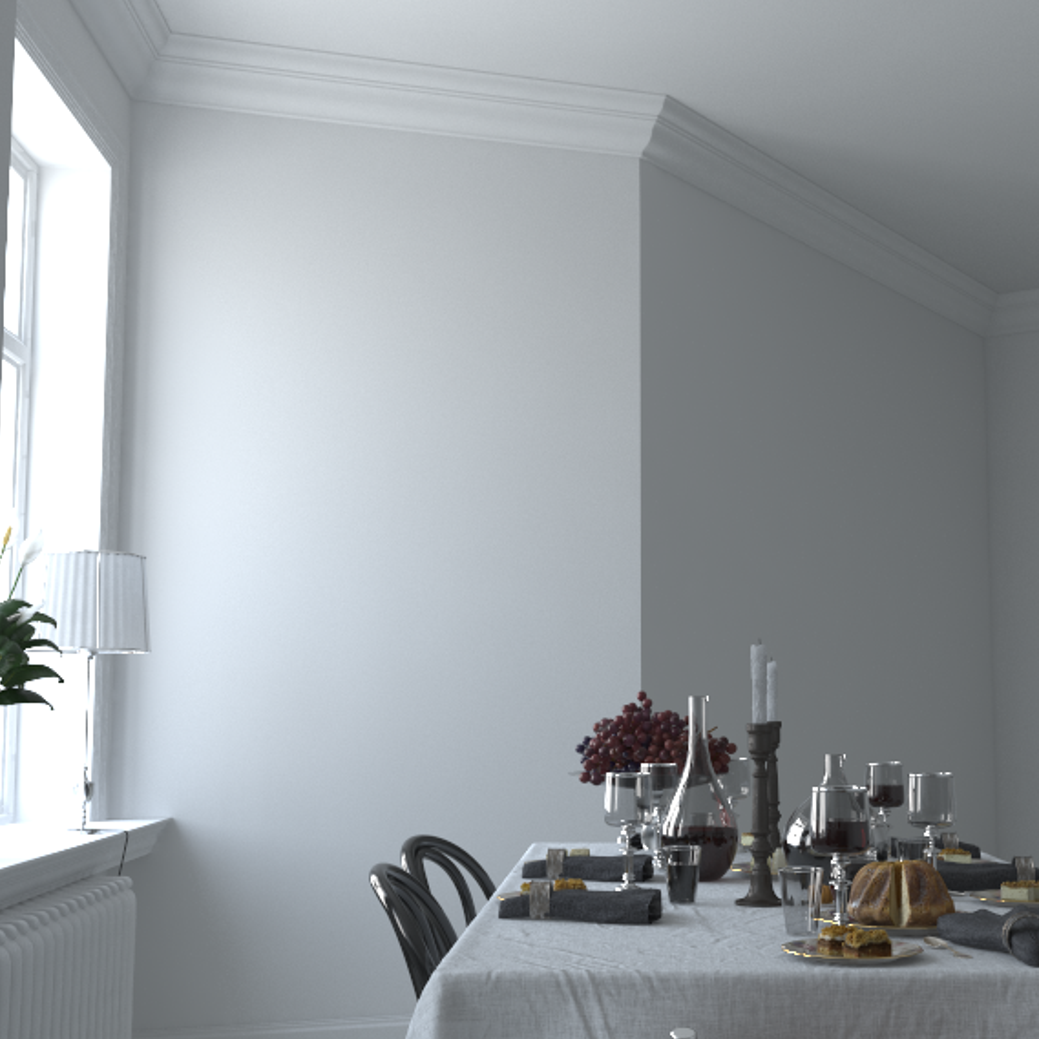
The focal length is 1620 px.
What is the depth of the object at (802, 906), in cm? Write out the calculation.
Endpoints: (803, 866), (803, 937)
Actual size ≈ 10.2 cm
Size in pixels = 937 - 866 = 71 px
Distance from the camera = focal length · actual size / size in pixels = 1620 · 10.2 / 71 = 232.7 cm
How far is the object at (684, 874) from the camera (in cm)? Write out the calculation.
Endpoints: (681, 843), (684, 904)
Actual size ≈ 10.2 cm
Size in pixels = √((684 - 681)² + (904 - 843)²) = 61 px
Distance from the camera = focal length · actual size / size in pixels = 1620 · 10.2 / 61 = 270.9 cm
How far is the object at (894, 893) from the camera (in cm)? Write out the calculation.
Endpoints: (847, 902), (953, 902)
Actual size ≈ 15.7 cm
Size in pixels = 953 - 847 = 106 px
Distance from the camera = focal length · actual size / size in pixels = 1620 · 15.7 / 106 = 239.9 cm
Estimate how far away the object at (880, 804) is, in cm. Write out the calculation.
Endpoints: (886, 761), (886, 859)
Actual size ≈ 20.2 cm
Size in pixels = 859 - 761 = 98 px
Distance from the camera = focal length · actual size / size in pixels = 1620 · 20.2 / 98 = 333.9 cm
